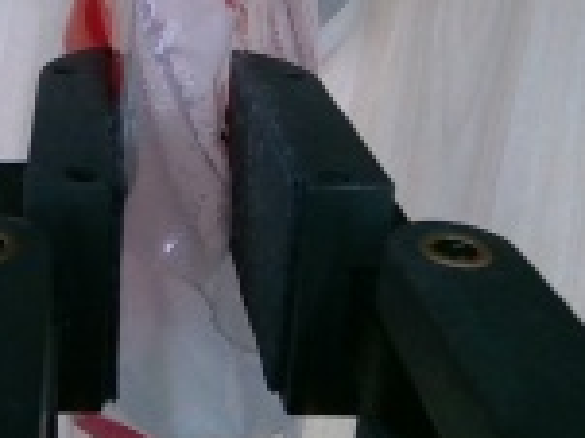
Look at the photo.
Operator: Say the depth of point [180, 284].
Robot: 11.5 cm.
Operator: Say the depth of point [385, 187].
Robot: 8.6 cm.
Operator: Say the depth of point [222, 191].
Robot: 11.5 cm.
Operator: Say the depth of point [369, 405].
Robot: 9.0 cm.
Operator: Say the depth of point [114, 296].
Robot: 8.6 cm.
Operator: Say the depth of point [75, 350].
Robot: 8.6 cm.
